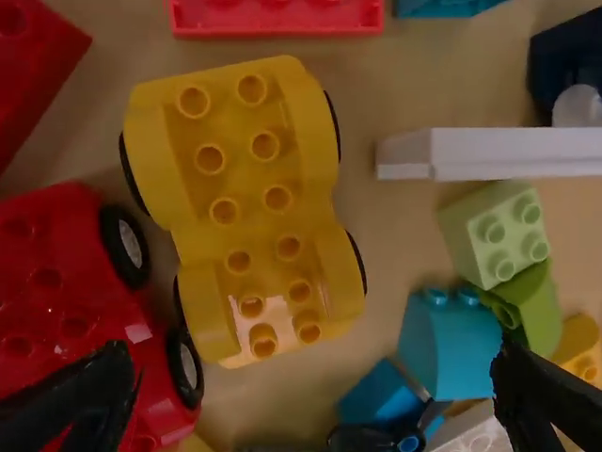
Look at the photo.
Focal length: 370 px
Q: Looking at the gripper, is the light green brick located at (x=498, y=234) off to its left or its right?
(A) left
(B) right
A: B
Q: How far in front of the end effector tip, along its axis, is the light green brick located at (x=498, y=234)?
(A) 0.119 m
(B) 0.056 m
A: B
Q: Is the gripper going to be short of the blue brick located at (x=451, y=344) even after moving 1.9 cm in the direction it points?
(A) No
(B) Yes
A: B
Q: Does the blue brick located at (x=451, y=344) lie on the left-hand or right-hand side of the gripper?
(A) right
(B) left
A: A
